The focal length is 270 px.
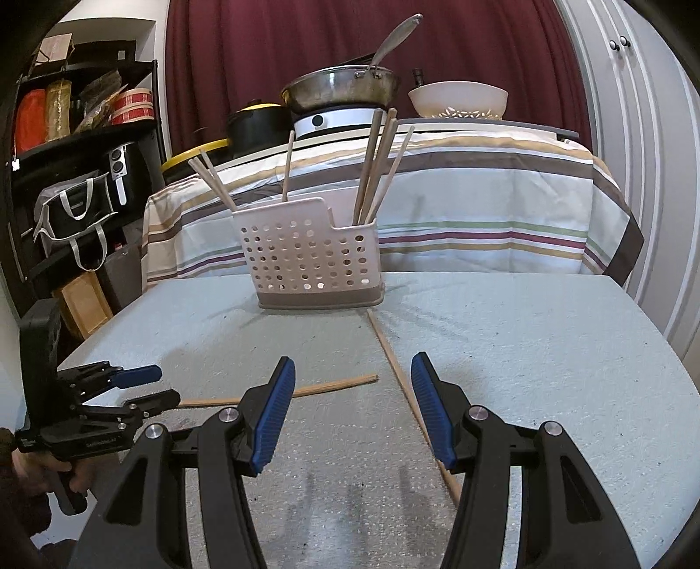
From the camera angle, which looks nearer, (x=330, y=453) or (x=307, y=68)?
(x=330, y=453)

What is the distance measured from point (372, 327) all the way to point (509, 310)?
6.74 inches

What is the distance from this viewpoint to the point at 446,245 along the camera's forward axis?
477mm

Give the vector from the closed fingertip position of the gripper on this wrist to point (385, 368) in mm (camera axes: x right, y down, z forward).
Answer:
(30, 32, 117)

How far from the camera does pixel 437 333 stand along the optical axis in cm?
27.8

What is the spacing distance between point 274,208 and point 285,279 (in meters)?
0.099

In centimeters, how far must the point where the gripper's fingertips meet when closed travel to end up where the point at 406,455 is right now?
9.1

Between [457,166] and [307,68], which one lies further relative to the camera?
[307,68]

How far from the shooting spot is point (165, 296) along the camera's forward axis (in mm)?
497

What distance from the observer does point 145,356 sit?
0.305 metres

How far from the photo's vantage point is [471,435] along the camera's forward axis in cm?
6.9

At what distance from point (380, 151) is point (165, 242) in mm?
814

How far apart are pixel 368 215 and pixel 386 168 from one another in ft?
0.625

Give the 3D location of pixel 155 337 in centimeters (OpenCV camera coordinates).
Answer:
(-32.0, 6.8, 34.6)

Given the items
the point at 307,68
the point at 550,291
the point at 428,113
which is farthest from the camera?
the point at 307,68

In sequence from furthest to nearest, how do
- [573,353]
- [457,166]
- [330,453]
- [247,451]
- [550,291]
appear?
[457,166], [550,291], [573,353], [330,453], [247,451]

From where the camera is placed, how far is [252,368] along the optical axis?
26.9 cm

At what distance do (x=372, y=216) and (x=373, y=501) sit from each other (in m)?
0.294

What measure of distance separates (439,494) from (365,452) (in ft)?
0.208

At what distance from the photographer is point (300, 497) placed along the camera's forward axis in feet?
0.466

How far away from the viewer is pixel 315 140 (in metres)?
0.533

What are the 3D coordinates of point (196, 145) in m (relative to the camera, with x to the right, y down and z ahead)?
(-0.756, -0.728, 0.987)

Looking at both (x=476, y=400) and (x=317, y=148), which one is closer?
(x=476, y=400)

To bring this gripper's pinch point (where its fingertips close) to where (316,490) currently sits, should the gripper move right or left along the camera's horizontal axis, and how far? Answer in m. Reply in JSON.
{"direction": "left", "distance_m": 0.026}

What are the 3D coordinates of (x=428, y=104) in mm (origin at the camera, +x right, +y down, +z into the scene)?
(162, -411, 451)

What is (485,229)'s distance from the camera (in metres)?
0.436

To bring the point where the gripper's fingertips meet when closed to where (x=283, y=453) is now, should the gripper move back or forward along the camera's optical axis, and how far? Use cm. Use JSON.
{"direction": "forward", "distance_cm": 4.6}
